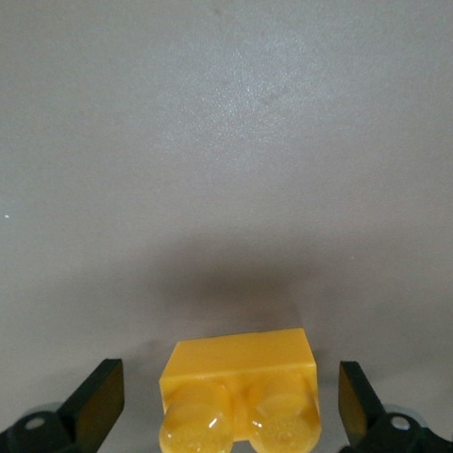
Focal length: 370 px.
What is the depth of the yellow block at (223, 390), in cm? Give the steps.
Real size: about 5.9 cm
Edge pixels: (161, 390), (317, 390)
Size in pixels = 317 - 161 = 156 px
Distance from the camera = focal length * real size / size in pixels = 370 * 5.9 / 156 = 14.0 cm
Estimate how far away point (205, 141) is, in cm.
16.7
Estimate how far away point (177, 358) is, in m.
0.154
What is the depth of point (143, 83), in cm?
16.3
